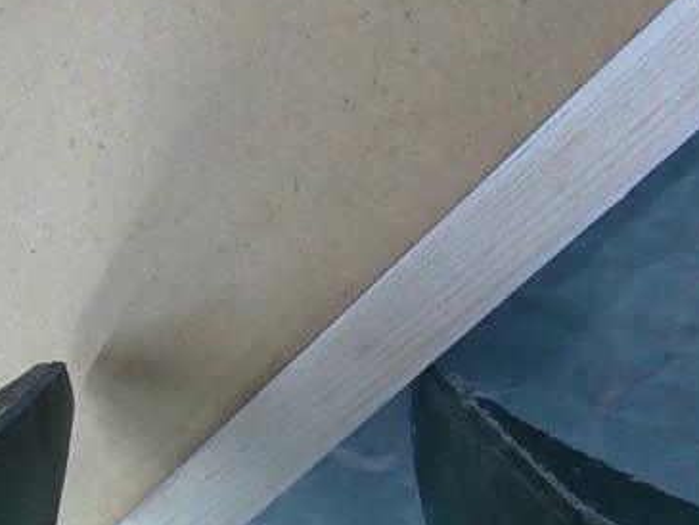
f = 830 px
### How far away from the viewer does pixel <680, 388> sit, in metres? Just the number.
0.148

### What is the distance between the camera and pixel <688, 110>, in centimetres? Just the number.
13.9

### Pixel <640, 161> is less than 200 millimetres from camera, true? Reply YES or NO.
YES.

